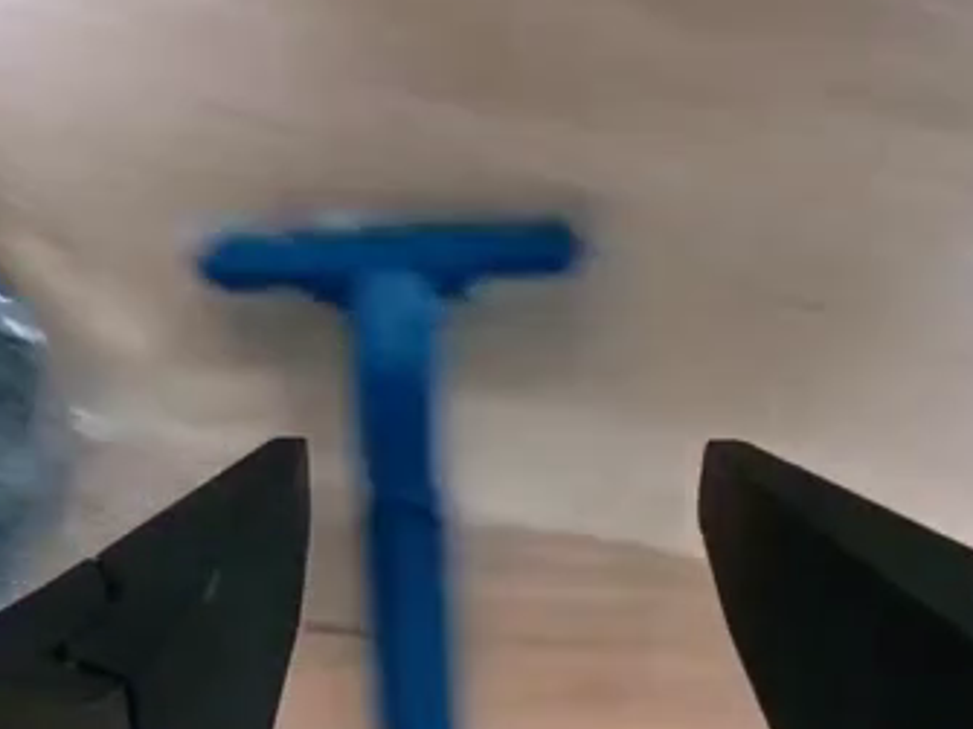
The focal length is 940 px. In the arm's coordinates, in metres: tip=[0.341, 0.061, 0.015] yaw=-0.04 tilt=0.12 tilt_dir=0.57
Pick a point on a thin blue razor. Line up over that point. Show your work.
Thin blue razor: at (402, 384)
Spot straight below the gripper: (490, 463)
Gap right in the image: about -0.012 m
Gap up in the image: about 0.013 m
Image right, in the arm's axes = (cos(yaw), sin(yaw)) = (cos(-0.04), sin(-0.04)) = (0.999, -0.040)
Image up, in the arm's axes = (-sin(yaw), cos(yaw)) = (0.040, 0.999)
Move = gap right * image right + gap up * image up = -0.012 * (0.999, -0.040) + 0.013 * (0.040, 0.999) = (-0.011, 0.013) m
New position = tip + move = (0.341, 0.061) + (-0.011, 0.013) = (0.330, 0.074) m
Length of the move = sqrt((-0.011)^2 + 0.013^2) = 0.017 m
Lined up already (within 0.02 m)? 0.017 < 0.02, so yes
